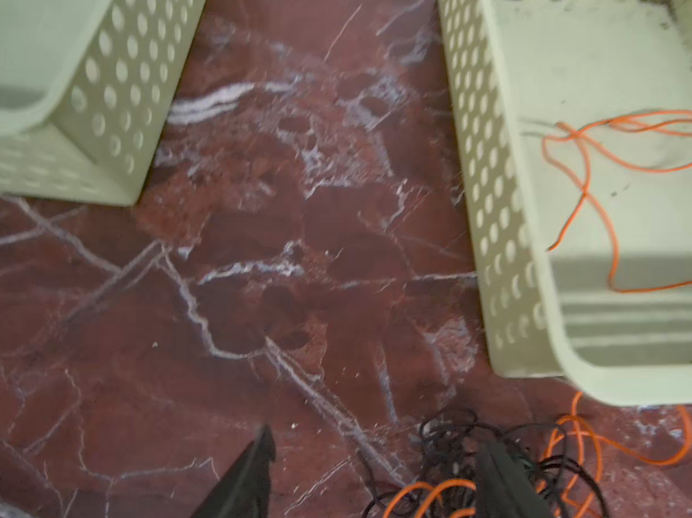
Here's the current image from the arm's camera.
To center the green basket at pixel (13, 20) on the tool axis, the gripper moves 9.2 inches to the left and 3.8 inches up.
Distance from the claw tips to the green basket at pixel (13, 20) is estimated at 13.5 inches.
